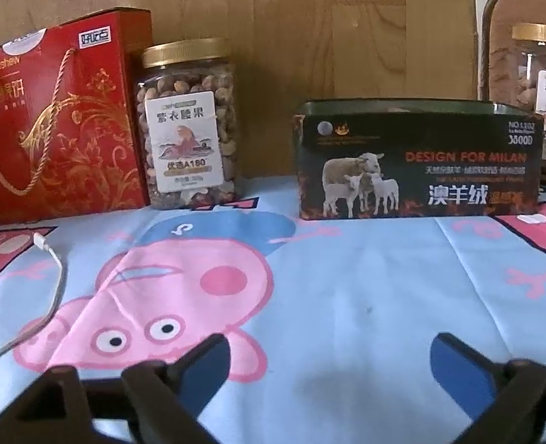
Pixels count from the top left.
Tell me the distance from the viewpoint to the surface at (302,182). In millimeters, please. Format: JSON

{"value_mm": 311}

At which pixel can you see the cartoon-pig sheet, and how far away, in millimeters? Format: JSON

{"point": [365, 283], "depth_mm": 229}

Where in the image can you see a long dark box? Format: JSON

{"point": [417, 162]}

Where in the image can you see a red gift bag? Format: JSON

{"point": [59, 122]}

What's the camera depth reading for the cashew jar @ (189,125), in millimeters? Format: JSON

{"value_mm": 348}

